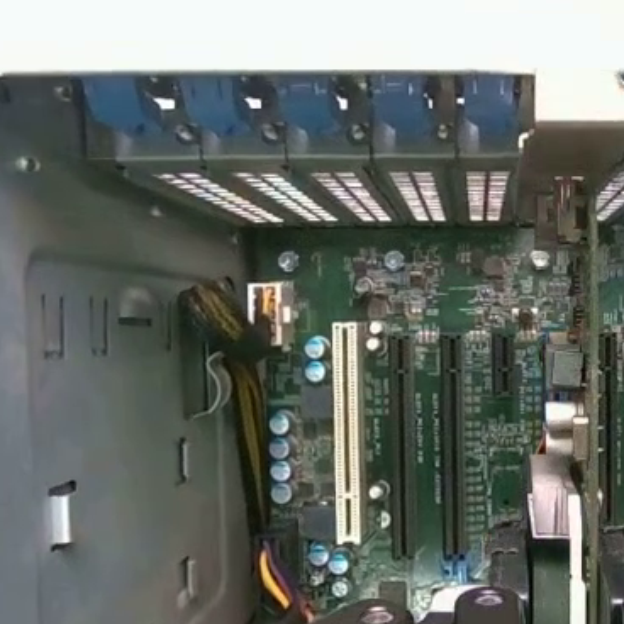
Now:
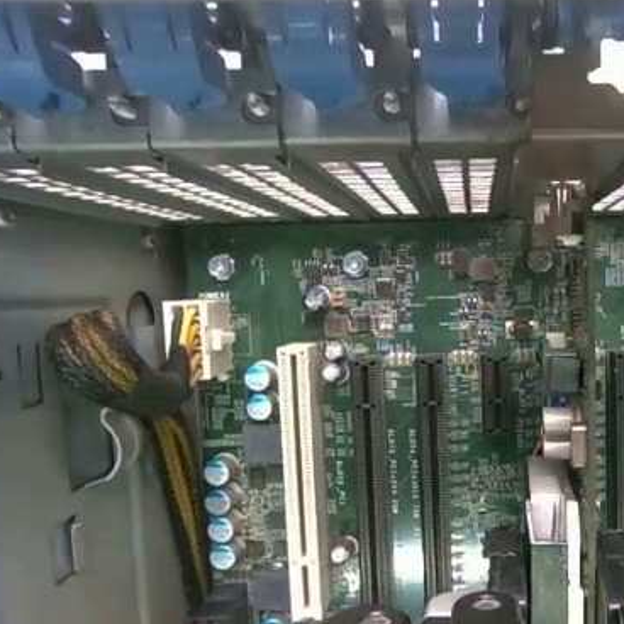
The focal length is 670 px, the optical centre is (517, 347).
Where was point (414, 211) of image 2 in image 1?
[442, 218]
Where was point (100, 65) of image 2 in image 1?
[261, 106]
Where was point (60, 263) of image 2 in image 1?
[184, 247]
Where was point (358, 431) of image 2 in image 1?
[394, 392]
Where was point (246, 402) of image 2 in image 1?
[304, 368]
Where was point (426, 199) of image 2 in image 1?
[454, 206]
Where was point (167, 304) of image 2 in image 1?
[250, 285]
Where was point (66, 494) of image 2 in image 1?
[181, 420]
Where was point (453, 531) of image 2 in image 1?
[467, 477]
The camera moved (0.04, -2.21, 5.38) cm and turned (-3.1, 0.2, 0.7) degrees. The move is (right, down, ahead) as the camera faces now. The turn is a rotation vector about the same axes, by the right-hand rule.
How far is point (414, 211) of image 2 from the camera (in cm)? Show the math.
In image 1: (442, 218)
Lens distortion: small
Without the rotation = (442, 218) rotated by (3.1, -0.2, -0.7) degrees = (437, 181)
Shift in y = 181 - 211 = -30 px
Pixels from centre = 181 - 347 = -166 px
Depth = (focal length · move down - pixels from centre · move ahead) / shift = (670 · (-2.21) - (-166) · 5.38) / (-30) = (-1480.7 - (-893.08)) / (-30) = -587.62 / (-30) = 19.6 cm
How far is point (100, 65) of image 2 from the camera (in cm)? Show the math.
In image 1: (261, 106)
Lens distortion: small
Without the rotation = (261, 106) rotated by (3.1, -0.2, -0.7) degrees = (250, 67)
Shift in x = 250 - 100 = 150 px
Pixels from centre = 250 - 517 = -267 px
Depth = (focal length · move right - pixels from centre · move ahead) / shift = (670 · 0.04 - (-267) · 5.38) / 150 = (26.8 - (-1436.46)) / 150 = 1463.26 / 150 = 9.8 cm
